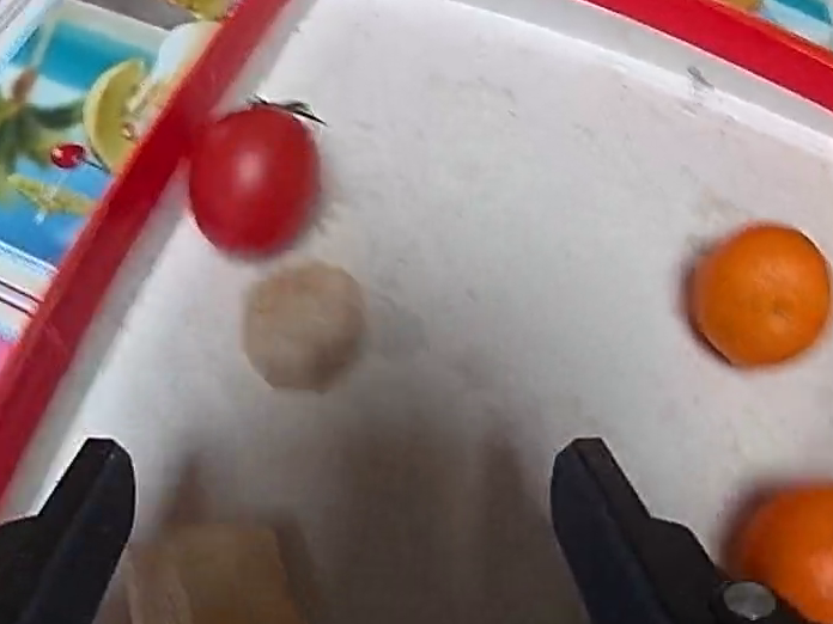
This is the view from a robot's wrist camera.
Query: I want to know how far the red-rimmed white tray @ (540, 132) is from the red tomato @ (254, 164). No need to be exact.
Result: Roughly 9 centimeters in a straight line.
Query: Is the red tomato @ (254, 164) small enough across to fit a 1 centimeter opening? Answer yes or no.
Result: no
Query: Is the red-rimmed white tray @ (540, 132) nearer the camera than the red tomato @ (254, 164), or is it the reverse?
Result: The red tomato is in front.
